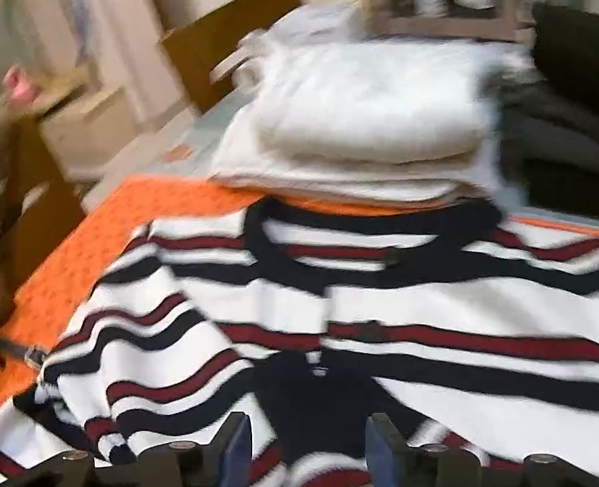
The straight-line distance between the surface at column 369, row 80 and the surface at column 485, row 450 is 31.6 cm.
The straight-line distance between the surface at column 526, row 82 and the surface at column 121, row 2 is 279.3 cm.
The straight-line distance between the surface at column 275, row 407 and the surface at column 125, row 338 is 14.4 cm.
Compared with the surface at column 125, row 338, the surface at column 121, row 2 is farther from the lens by 218.5 cm.
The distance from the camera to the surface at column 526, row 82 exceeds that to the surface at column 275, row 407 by 10.7 cm.
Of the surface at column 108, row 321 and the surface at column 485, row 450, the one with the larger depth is the surface at column 108, row 321.
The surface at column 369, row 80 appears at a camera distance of 42.2 cm.
